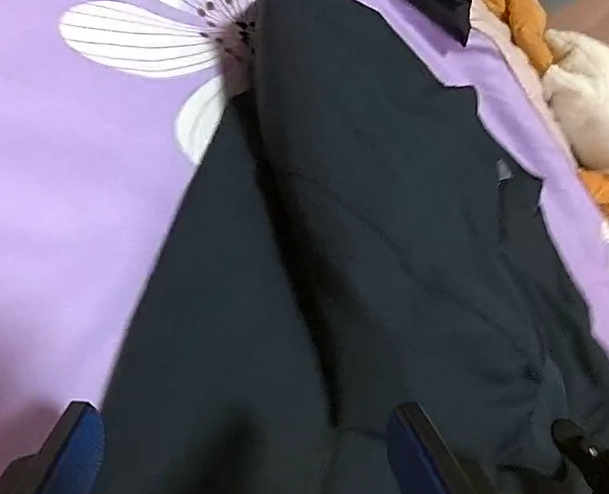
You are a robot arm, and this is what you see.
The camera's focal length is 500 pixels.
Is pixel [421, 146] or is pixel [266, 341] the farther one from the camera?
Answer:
pixel [421, 146]
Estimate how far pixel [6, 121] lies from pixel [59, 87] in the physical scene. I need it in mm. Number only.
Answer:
32
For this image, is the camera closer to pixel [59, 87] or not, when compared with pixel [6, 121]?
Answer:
nope
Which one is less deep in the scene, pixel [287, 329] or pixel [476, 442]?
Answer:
pixel [287, 329]
